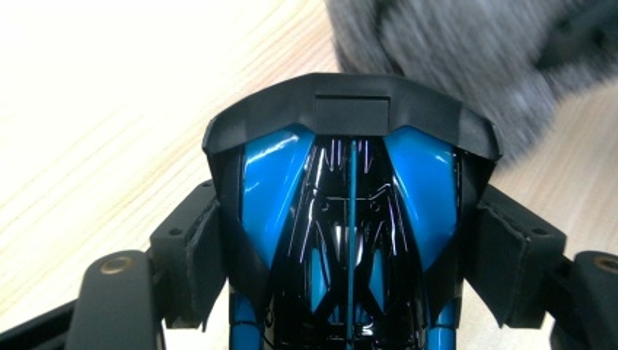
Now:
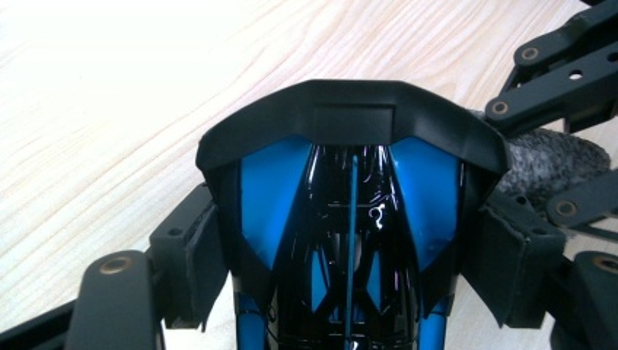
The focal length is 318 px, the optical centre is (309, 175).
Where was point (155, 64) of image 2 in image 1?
[133, 19]
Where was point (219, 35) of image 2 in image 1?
out of view
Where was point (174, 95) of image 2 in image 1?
[156, 51]
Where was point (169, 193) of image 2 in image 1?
[157, 155]
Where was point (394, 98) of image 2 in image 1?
moved
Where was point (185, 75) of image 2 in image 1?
[167, 29]
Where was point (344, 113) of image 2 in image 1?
moved
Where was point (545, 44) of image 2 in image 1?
moved
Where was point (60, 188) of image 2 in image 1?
[36, 156]
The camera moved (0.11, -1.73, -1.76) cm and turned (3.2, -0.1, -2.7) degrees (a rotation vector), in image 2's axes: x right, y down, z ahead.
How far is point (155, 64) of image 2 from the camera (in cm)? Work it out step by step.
In image 1: (133, 19)
Lens distortion: small
Without the rotation = (133, 19) rotated by (-3.2, 0.1, 2.7) degrees = (145, 33)
Disparity in y = 33 - 64 = -31 px
Pixels from centre = 33 - 175 = -142 px
Depth = (focal length · move down - pixels from centre · move ahead) / disparity = (318 · (-1.73) - (-142) · (-1.76)) / (-31) = (-550.14 - 249.92) / (-31) = -800.06 / (-31) = 25.8 cm
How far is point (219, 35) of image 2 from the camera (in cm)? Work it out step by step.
In image 1: out of view, so can't triangulate
Depth by eye ≈ 26.5 cm
